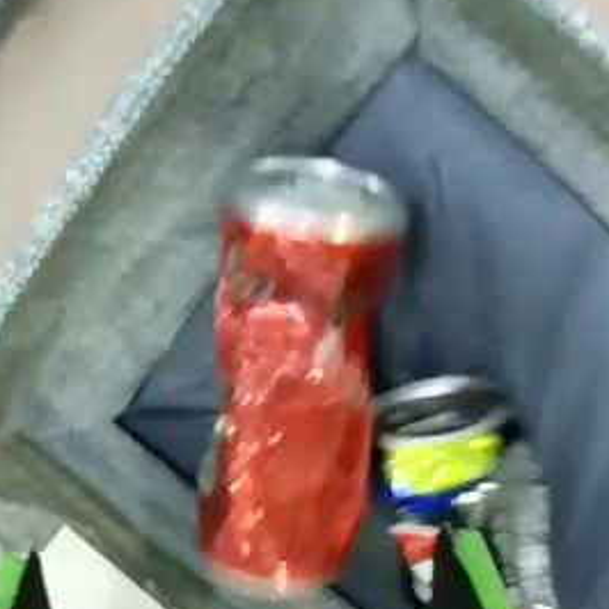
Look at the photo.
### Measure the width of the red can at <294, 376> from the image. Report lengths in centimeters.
~4.1 cm.

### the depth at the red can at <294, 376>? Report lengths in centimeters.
~21.9 cm.

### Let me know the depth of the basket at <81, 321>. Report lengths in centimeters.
~27.6 cm.

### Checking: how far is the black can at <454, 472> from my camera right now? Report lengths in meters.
~0.252 m.

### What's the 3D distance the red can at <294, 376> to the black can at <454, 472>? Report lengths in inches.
~2.7 in.

